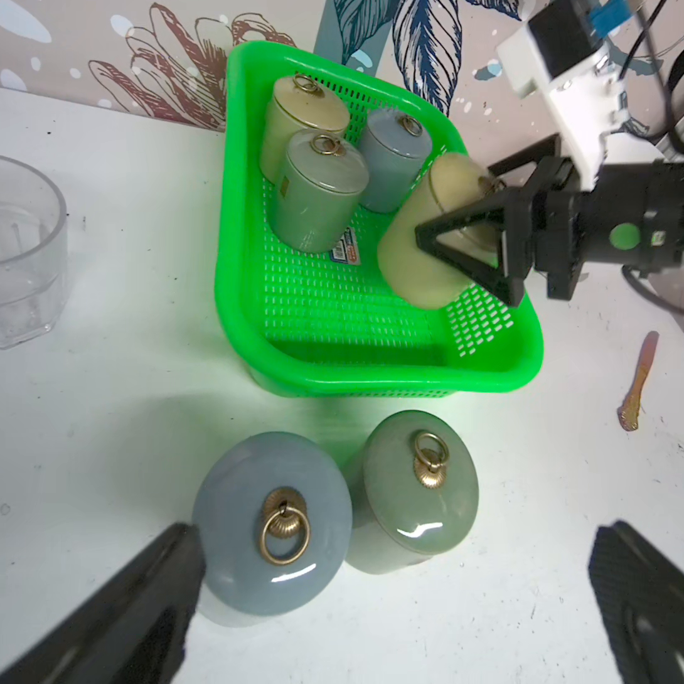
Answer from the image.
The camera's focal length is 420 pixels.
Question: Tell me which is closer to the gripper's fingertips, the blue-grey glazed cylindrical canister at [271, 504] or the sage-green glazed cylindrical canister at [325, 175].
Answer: the blue-grey glazed cylindrical canister

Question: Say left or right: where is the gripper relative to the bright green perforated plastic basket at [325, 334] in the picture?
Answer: right

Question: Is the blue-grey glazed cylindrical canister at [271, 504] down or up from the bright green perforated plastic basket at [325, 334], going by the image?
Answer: down

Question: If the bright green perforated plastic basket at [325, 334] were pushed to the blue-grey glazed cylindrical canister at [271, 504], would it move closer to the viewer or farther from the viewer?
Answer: closer

